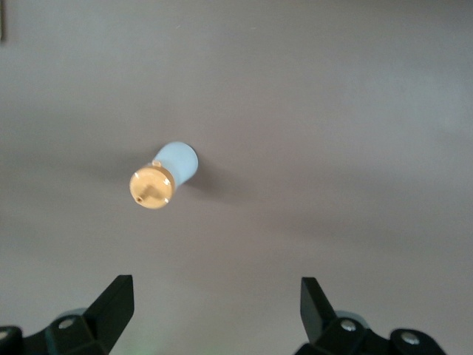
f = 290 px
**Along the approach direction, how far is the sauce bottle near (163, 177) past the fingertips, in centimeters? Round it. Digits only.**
20

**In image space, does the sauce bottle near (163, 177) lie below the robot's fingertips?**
No.

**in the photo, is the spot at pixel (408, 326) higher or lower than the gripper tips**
Lower.

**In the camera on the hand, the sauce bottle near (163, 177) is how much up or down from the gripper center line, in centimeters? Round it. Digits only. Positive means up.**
4

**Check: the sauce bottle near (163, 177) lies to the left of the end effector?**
Yes.

